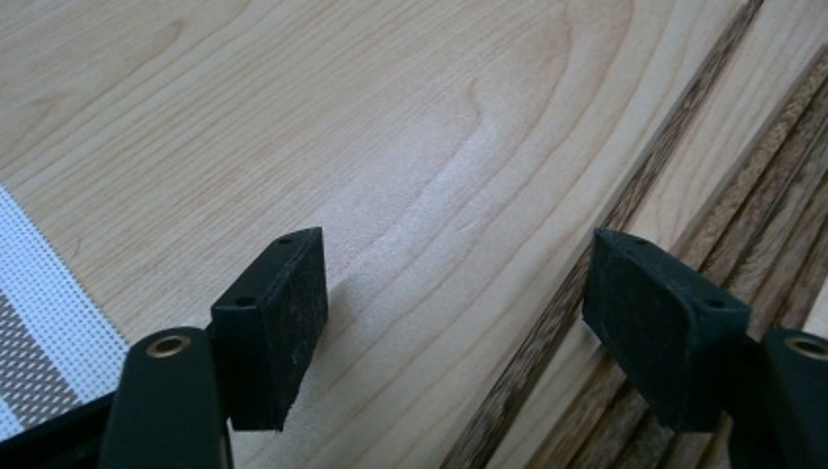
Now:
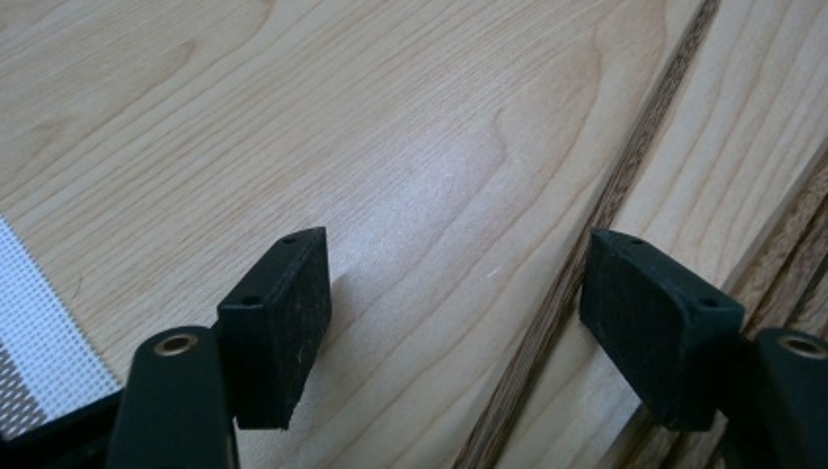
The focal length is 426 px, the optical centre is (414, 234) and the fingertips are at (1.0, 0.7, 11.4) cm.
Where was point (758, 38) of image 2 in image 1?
[721, 9]
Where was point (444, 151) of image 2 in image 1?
[423, 117]
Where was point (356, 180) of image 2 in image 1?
[339, 147]
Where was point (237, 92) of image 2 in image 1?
[224, 67]
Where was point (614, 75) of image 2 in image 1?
[583, 46]
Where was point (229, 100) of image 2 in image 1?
[217, 75]
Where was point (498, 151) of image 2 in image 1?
[474, 116]
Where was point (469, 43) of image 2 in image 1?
[446, 19]
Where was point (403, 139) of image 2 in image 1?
[383, 108]
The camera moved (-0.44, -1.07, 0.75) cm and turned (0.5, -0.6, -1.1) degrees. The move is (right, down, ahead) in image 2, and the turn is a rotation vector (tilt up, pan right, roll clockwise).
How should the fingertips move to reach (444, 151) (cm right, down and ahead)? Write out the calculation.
Match in image 1: (423, 117)
Lens distortion: small
Corrected for the turn = (423, 117) rotated by (-0.5, 0.6, 1.1) degrees = (430, 121)
Shift in y = 121 - 151 = -30 px
Pixels from centre = 121 - 234 = -113 px
Depth = (focal length * move down - pixels from centre * move ahead) / shift = (426 * (-1.07) - (-113) * 0.75) / (-30) = (-455.82 - (-84.75)) / (-30) = -371.07 / (-30) = 12.4 cm
Right of the camera = (x - centre x) * depth / focal length = (444 - 414) * 12.4 / 426 = 0.9 cm
Down from the camera = (y - centre y) * depth / focal length = (151 - 234) * 12.4 / 426 = -2.4 cm
Offset = (right, down, depth) - fingertips = (0.9, -2.4, 12.4) - (1.0, 0.7, 11.4) = (-0.1, -3.1, 1.0) cm
Between the fingers? no
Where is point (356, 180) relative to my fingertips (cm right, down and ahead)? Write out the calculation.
Match in image 1: (339, 147)
Lens distortion: small
Corrected for the turn = (339, 147) rotated by (-0.5, 0.6, 1.1) degrees = (345, 150)
Shift in y = 150 - 180 = -30 px
Pixels from centre = 150 - 234 = -84 px
Depth = (focal length * move down - pixels from centre * move ahead) / shift = (426 * (-1.07) - (-84) * 0.75) / (-30) = (-455.82 - (-63)) / (-30) = -392.82 / (-30) = 13.1 cm
Right of the camera = (x - centre x) * depth / focal length = (356 - 414) * 13.1 / 426 = -1.8 cm
Down from the camera = (y - centre y) * depth / focal length = (180 - 234) * 13.1 / 426 = -1.7 cm
Offset = (right, down, depth) - fingertips = (-1.8, -1.7, 13.1) - (1.0, 0.7, 11.4) = (-2.8, -2.4, 1.7) cm
Between the fingers? no
